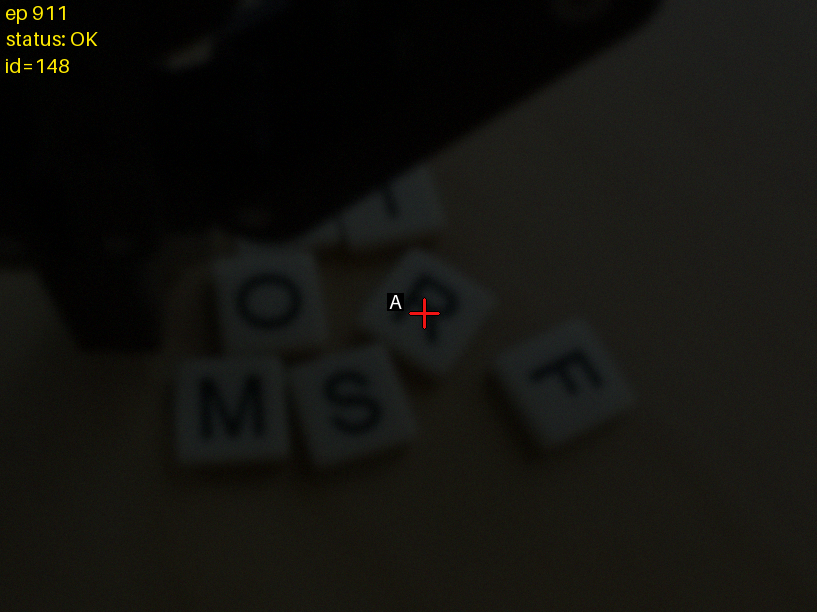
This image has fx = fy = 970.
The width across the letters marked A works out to 2cm.
